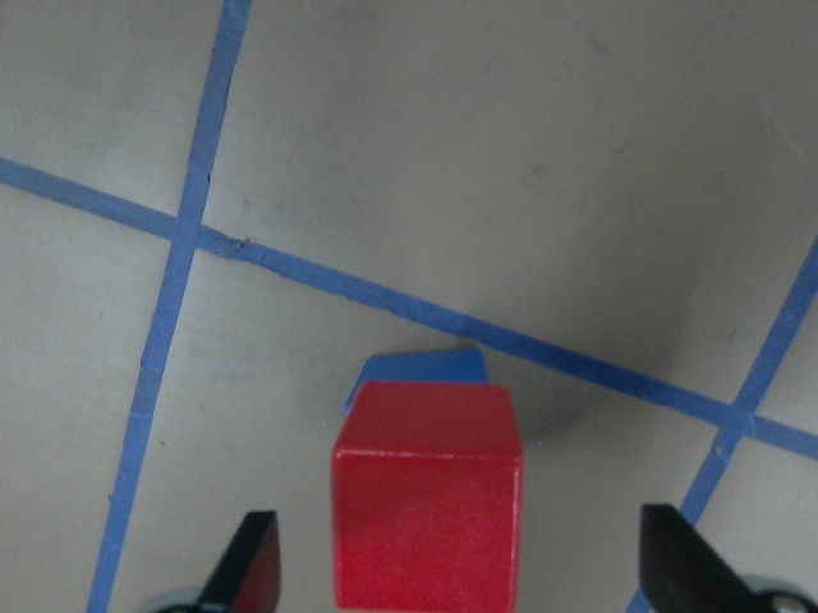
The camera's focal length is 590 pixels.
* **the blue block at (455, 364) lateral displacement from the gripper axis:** 0.5 centimeters right.
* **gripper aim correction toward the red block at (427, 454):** 0.8 centimeters left; 2.2 centimeters up.
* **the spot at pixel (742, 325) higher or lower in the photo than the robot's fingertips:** Higher.
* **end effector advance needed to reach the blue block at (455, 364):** 7.1 centimeters.
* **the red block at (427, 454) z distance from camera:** 14.7 centimeters.
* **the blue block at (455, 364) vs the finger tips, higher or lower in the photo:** Higher.
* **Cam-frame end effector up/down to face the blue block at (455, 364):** Up.
